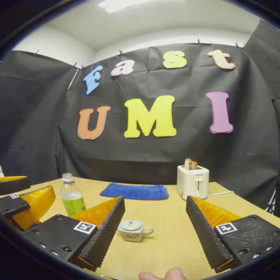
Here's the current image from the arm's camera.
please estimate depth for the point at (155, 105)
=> I'd say 32 inches.
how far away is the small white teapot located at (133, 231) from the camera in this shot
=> Looks like 9 inches.
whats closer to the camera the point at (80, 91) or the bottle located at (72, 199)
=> The bottle located at (72, 199) is nearer.
